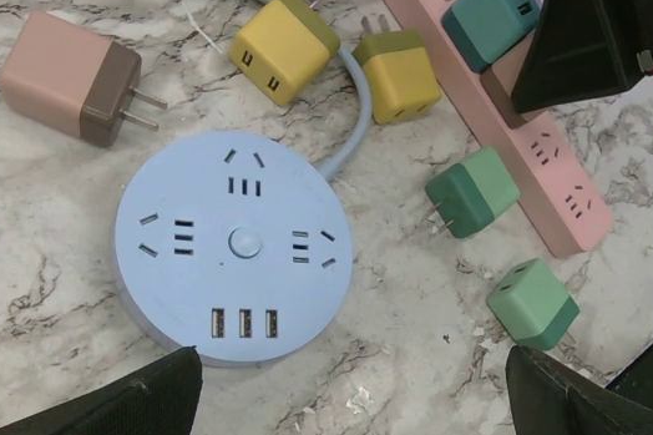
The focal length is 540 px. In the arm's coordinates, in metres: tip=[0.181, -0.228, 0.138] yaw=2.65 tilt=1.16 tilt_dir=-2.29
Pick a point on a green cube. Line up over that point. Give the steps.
Green cube: at (535, 308)
Spot straight below the gripper: (237, 384)
Gap right in the image ≈ 0.167 m
Gap up in the image ≈ 0.048 m
Image right, in the arm's axes = (cos(yaw), sin(yaw)) = (cos(2.65), sin(2.65)) = (-0.882, 0.472)
Image up, in the arm's axes = (-sin(yaw), cos(yaw)) = (-0.472, -0.882)
Move = gap right × image right + gap up × image up = 0.167 × (-0.882, 0.472) + 0.048 × (-0.472, -0.882) = (-0.170, 0.036) m
New position = tip + move = (0.181, -0.228) + (-0.170, 0.036) = (0.011, -0.192) m
Distance to move = √((-0.170)² + 0.036²) = 0.174 m
Already lined up (within 0.02 m)? 0.174 ≥ 0.02, so no
